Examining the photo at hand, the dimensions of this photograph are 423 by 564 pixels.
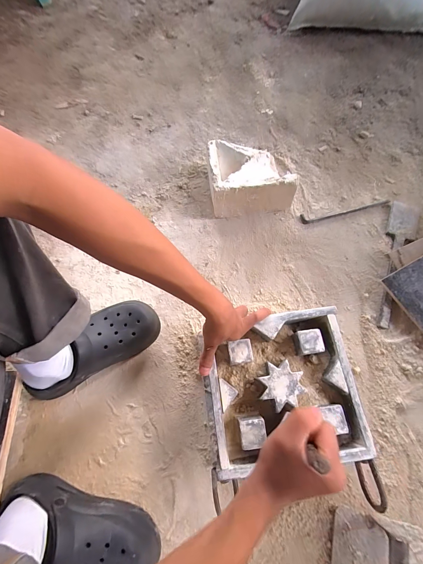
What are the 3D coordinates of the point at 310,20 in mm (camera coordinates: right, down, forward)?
(378, -996, 993)

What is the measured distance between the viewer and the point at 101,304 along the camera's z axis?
597mm

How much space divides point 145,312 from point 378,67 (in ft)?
3.617

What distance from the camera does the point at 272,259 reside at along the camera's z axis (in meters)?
0.633

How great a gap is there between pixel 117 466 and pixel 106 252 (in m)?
0.447

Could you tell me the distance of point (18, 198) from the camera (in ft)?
0.627

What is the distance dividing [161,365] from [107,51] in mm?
1135

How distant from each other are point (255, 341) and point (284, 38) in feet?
3.963

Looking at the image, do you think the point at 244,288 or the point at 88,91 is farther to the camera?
the point at 88,91

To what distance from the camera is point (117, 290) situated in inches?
23.97

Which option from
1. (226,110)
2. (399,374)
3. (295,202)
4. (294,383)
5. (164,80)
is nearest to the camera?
(294,383)

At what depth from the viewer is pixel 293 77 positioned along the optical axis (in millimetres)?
877

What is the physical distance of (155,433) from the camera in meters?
0.510

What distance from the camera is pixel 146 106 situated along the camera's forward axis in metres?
0.842

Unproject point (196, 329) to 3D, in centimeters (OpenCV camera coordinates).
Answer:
(-3.2, 10.6, 58.0)

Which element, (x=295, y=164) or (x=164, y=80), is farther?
(x=164, y=80)

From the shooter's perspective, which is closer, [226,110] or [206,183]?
[206,183]

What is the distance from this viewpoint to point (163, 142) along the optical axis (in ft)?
2.582

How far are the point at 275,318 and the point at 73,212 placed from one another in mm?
347

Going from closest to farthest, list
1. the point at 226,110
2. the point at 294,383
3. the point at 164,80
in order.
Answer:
the point at 294,383 → the point at 226,110 → the point at 164,80

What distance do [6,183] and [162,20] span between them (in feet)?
4.261

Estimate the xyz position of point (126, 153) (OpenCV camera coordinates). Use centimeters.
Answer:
(-25.0, -38.0, 76.8)

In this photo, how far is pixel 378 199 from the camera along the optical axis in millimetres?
682
